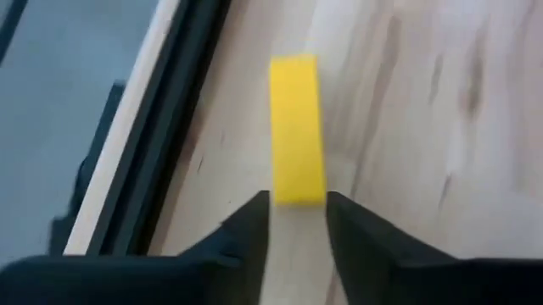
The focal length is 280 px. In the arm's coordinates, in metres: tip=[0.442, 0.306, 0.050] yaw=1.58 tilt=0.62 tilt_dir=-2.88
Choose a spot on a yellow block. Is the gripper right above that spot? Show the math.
Yellow block: pixel (297, 127)
Spot straight below the gripper: (299, 203)
Error right in the picture ≈ 0.001 m
Error up in the picture ≈ 0.026 m
Picture right, in the arm's axes = (cos(yaw), sin(yaw)) = (cos(1.58), sin(1.58)) = (-0.009, 1.000)
Picture up, in the arm's axes = (-sin(yaw), cos(yaw)) = (-1.000, -0.009)
Move = error right * picture right + error up * picture up = 0.001 * (-0.009, 1.000) + 0.026 * (-1.000, -0.009) = (-0.026, 0.001) m
New position = tip + move = (0.442, 0.306) + (-0.026, 0.001) = (0.416, 0.307) m
Length of the move = sqrt((-0.026)^2 + 0.001^2) = 0.026 m
Lined up (within 0.02 m)? 0.026 >= 0.02, so no
